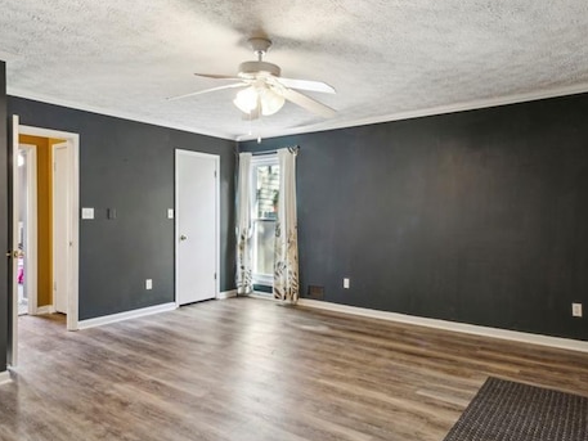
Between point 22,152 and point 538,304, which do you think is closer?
point 538,304

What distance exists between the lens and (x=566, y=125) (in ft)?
12.1

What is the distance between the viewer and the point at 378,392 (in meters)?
2.89

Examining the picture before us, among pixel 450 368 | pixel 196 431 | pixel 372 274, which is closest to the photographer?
pixel 196 431

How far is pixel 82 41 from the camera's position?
9.96 feet

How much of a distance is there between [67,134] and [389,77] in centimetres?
350

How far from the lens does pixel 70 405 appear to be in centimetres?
288

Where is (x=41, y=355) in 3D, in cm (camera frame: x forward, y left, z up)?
(392, 225, -122)

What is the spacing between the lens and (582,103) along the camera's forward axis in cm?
361

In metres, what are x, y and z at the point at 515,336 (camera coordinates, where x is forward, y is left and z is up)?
(3.97, -2.28, -1.19)

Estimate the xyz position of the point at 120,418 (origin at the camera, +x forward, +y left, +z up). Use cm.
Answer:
(269, 108, -125)

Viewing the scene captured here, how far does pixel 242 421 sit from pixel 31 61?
3.20 m

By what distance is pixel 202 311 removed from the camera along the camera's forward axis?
5512mm

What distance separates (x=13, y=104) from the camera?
4325mm

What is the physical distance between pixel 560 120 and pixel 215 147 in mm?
4523

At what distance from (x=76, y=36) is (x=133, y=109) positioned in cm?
206

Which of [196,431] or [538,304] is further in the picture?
[538,304]

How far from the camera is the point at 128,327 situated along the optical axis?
4836 mm

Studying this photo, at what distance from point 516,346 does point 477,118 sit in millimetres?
2393

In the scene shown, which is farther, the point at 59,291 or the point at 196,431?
the point at 59,291

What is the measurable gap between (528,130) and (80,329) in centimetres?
523

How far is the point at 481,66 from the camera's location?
10.4 feet

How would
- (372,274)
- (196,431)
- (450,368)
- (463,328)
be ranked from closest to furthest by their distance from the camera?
(196,431), (450,368), (463,328), (372,274)
